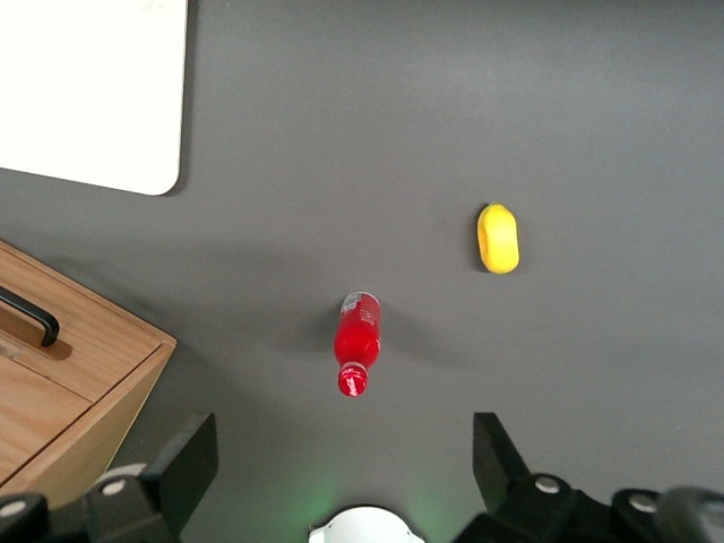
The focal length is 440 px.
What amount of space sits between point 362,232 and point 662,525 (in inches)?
19.31

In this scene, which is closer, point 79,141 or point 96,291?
point 79,141

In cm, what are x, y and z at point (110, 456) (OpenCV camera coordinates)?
(-37.1, 26.6, 62.2)

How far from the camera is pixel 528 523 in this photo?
0.080 m

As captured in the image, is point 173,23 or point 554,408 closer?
point 173,23

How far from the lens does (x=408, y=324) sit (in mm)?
596

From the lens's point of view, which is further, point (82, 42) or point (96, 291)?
point (96, 291)

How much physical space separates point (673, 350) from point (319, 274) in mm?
502

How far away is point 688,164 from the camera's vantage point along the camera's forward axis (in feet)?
1.732

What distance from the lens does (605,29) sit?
0.486 metres

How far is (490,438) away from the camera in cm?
11.9

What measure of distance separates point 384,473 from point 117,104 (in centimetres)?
62.5

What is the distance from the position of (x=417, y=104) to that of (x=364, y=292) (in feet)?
0.800

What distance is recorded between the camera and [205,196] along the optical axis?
1.798 ft

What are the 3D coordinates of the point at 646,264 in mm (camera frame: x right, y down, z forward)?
(366, -10, 566)

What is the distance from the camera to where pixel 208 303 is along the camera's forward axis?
591 mm

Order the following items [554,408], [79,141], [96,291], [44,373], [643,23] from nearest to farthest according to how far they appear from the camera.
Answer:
[44,373] < [643,23] < [79,141] < [96,291] < [554,408]

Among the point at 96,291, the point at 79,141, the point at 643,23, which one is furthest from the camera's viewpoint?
the point at 96,291

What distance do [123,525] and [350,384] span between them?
34.5 cm

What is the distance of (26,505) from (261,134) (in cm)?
48.8

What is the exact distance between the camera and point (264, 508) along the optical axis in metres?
0.694

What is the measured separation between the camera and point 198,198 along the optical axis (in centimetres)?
54.9

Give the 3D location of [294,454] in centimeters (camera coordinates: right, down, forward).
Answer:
(-11.1, 27.8, 66.2)
